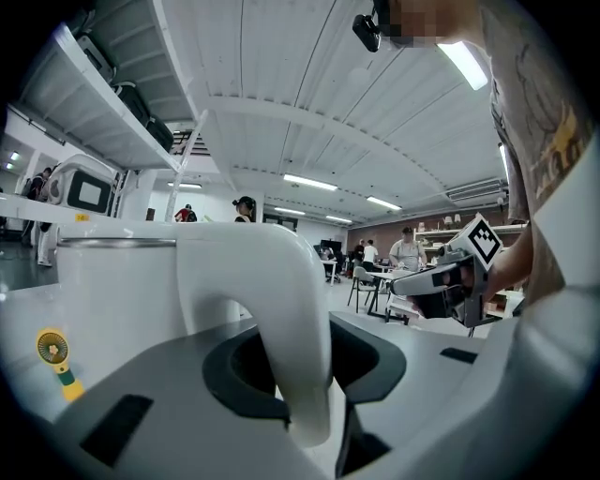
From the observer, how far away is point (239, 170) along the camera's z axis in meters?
3.358

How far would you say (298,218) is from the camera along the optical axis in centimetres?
494.8

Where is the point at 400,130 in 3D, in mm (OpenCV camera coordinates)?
(1506, -1654, 1553)

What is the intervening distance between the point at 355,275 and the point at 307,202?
316.8 centimetres

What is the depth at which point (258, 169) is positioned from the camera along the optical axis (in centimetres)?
338.1

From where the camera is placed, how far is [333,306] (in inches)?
106.65

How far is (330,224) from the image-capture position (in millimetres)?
5199

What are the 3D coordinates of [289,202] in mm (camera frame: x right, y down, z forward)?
(-414, -1321, 4813)

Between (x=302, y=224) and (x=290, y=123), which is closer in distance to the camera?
(x=290, y=123)

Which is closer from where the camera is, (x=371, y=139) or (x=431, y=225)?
(x=371, y=139)

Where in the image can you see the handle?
(281, 318)

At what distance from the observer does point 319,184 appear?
2940mm

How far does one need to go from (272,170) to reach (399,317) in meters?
4.209

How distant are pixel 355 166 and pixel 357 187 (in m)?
1.009

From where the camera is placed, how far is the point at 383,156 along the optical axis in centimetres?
197.8

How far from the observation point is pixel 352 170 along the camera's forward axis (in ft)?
9.532

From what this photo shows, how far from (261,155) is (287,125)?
110.3 cm

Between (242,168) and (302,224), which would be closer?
(242,168)
